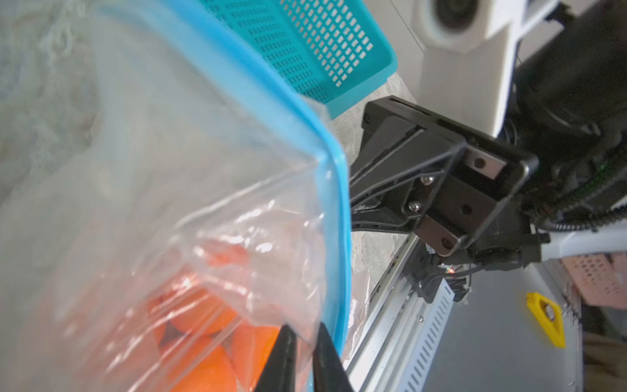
3D dist the point at (308, 337) to the point at (340, 378)	2.1 centimetres
depth to the point at (563, 297)	60.3 centimetres
dist the point at (510, 31) to the point at (482, 200)	7.9 centimetres
the point at (482, 200) depth from viewpoint	13.1 centimetres
which nearer the point at (510, 31) vs the point at (396, 349)	the point at (510, 31)
the point at (45, 35) vs the point at (340, 378) closest	the point at (340, 378)
spatial distance the point at (563, 297) to the point at (45, 35)	112.0 centimetres
measured depth of the point at (308, 337)	8.1 centimetres
